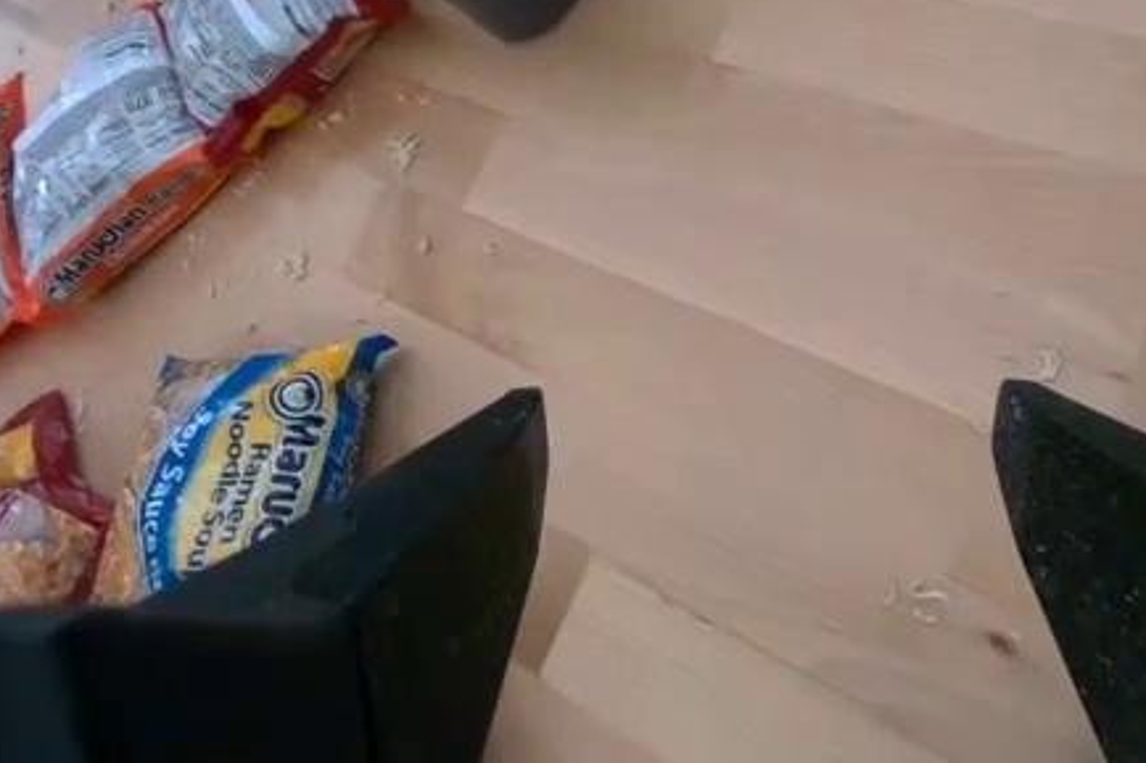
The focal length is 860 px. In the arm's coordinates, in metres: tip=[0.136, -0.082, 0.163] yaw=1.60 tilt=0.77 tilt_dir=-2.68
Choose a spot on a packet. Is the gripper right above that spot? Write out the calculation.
Packet: pixel (257, 418)
Spot straight below the gripper: (945, 512)
Gap right in the image ≈ -0.245 m
Gap up in the image ≈ 0.037 m
Image right, in the arm's axes = (cos(yaw), sin(yaw)) = (cos(1.60), sin(1.60)) = (-0.029, 1.000)
Image up, in the arm's axes = (-sin(yaw), cos(yaw)) = (-1.000, -0.029)
Move = gap right × image right + gap up × image up = -0.245 × (-0.029, 1.000) + 0.037 × (-1.000, -0.029) = (-0.030, -0.246) m
Goal = tip + move = (0.136, -0.082) + (-0.030, -0.246) = (0.106, -0.328) m
Length of the move = √((-0.030)² + (-0.246)²) = 0.248 m
Lined up (within 0.02 m)? 0.248 ≥ 0.02, so no
